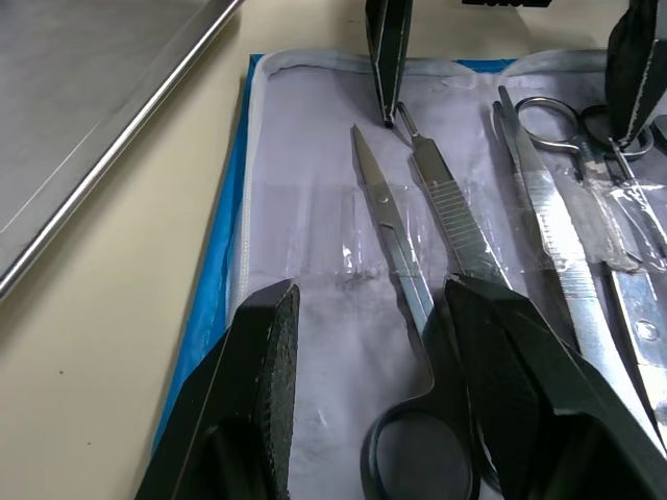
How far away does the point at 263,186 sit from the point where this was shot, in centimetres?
12.2 cm

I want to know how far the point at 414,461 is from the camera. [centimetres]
8.2 cm

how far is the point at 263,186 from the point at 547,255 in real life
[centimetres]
8.0 cm

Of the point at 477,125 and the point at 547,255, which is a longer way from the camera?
The point at 477,125

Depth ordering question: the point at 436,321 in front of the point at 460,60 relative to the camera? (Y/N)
Y

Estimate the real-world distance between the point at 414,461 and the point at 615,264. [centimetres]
7.1 cm

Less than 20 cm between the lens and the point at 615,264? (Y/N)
Y

